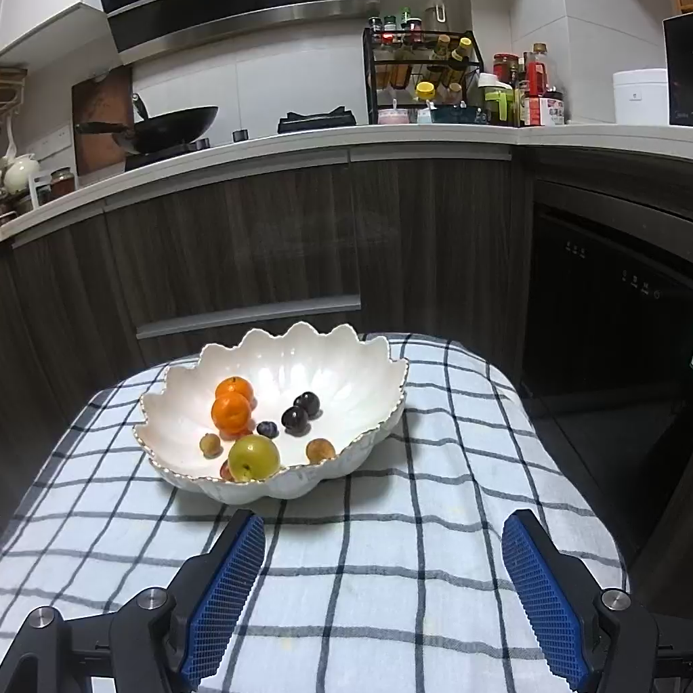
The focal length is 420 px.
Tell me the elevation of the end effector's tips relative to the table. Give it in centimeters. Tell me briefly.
The drop is 16 cm.
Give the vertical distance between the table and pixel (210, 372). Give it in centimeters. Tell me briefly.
Its height is 4 cm.
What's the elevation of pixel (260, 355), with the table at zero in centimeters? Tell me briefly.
It's 4 cm up.
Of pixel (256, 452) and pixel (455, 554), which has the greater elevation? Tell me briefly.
Pixel (256, 452) is higher.
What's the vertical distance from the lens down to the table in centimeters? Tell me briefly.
The camera is at 26 cm.
